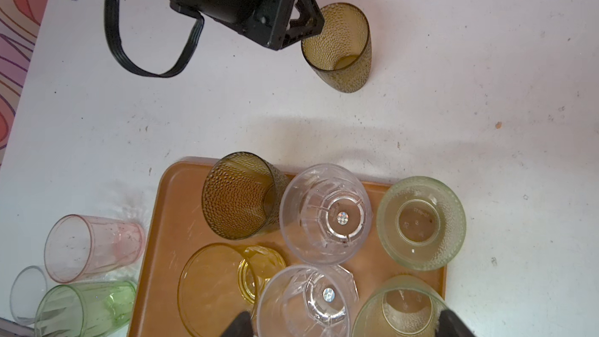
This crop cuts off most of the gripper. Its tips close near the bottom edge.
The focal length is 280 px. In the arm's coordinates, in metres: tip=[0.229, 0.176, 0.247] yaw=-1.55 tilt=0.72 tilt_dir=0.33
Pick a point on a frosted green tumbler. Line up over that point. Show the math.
Frosted green tumbler: at (81, 310)
Where the gripper would land: (391, 260)
Error right in the picture ≈ -0.353 m
Error up in the picture ≈ -0.055 m
Picture right, in the arm's axes = (cos(yaw), sin(yaw)) = (cos(-1.55), sin(-1.55)) = (0.021, -1.000)
Picture up, in the arm's axes = (-sin(yaw), cos(yaw)) = (1.000, 0.021)
Move = error right · picture right + error up · picture up = -0.353 · (0.021, -1.000) + (-0.055) · (1.000, 0.021) = (-0.062, 0.352) m
Goal = tip + move = (0.229, 0.176) + (-0.062, 0.352) = (0.167, 0.528) m
Distance to move = √((-0.062)² + 0.352²) = 0.357 m
Lined up to begin with (within 0.02 m)? 0.357 ≥ 0.02, so no
